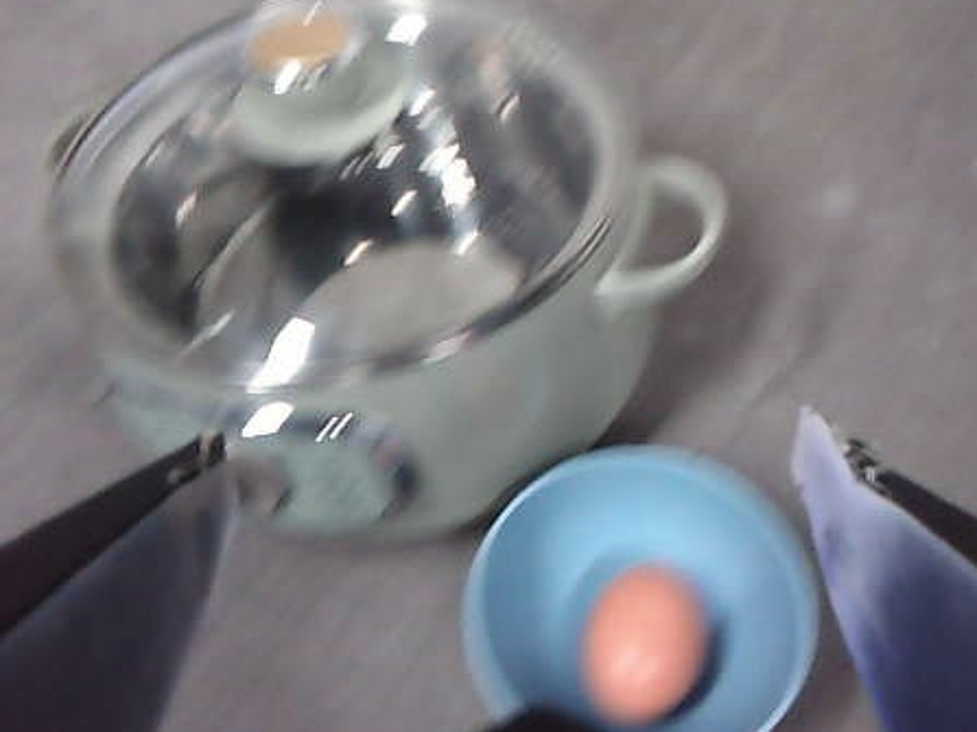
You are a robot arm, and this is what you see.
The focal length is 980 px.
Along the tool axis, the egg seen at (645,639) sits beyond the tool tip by 16.9 centimeters.
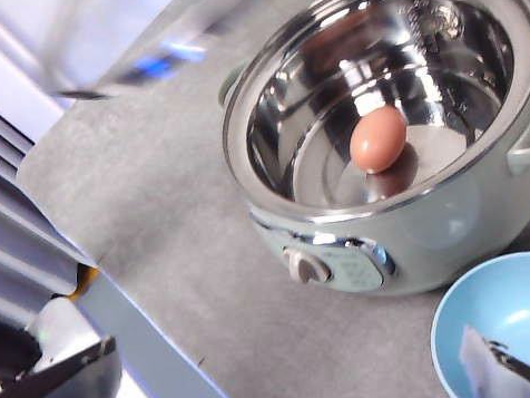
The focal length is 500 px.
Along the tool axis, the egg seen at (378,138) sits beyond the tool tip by 29.6 centimeters.
